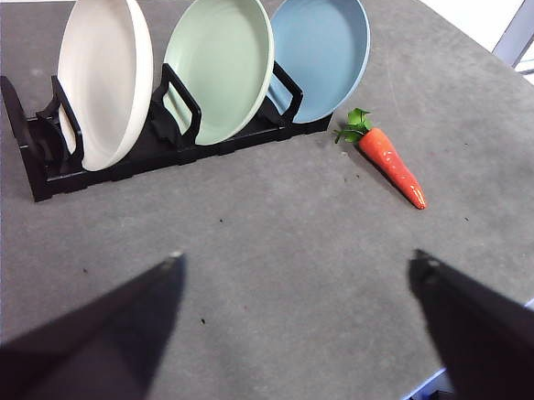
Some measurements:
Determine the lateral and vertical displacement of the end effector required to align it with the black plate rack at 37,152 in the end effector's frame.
Left: 262 millimeters, then down: 47 millimeters.
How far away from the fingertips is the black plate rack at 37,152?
~391 millimeters.
